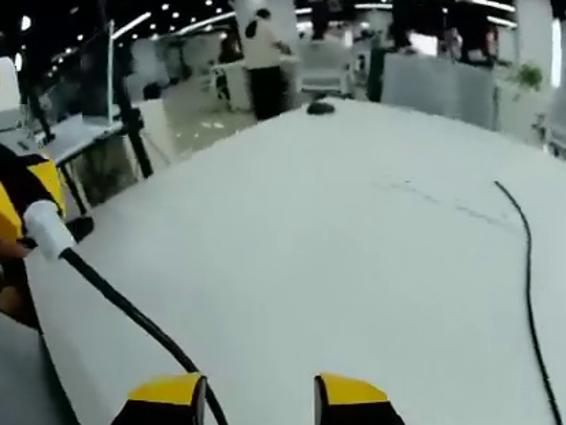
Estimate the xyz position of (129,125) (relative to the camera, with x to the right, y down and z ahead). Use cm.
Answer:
(-38.1, -23.0, 64.0)

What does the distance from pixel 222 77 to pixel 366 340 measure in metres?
4.631

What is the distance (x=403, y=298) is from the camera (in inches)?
11.72

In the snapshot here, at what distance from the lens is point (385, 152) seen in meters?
0.632

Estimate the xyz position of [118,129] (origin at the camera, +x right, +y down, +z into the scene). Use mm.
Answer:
(-353, -191, 545)

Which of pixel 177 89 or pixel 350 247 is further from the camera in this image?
pixel 177 89

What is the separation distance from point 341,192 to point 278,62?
10.727ft

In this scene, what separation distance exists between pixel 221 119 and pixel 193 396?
164.98 inches

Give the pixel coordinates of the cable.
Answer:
(150, 324)

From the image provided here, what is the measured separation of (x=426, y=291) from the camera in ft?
0.991

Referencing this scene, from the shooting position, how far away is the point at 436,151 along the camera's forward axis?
640mm

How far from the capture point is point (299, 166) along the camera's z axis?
598 millimetres

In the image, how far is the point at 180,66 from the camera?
504.2cm

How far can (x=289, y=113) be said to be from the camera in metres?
1.004

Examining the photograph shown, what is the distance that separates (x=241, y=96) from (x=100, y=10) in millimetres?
3636

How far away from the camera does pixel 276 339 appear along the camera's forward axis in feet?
0.881

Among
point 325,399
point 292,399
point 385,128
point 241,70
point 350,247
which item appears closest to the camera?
point 325,399

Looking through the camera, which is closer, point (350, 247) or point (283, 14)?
point (350, 247)
